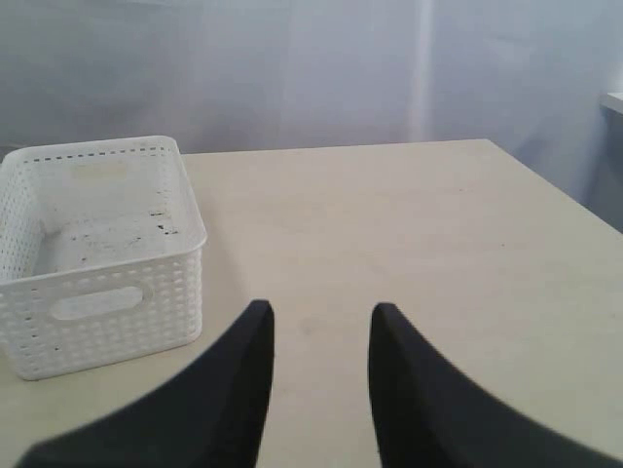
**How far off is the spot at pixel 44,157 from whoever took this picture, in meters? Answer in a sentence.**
The spot at pixel 44,157 is at a depth of 0.467 m.

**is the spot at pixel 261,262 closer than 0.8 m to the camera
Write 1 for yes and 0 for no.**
1

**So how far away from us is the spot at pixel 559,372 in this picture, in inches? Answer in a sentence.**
In this image, the depth of the spot at pixel 559,372 is roughly 14.2 in.

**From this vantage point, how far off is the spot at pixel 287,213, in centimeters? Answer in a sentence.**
Measured from the camera, the spot at pixel 287,213 is 54.6 cm away.

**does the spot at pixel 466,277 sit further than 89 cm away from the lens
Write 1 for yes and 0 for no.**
0

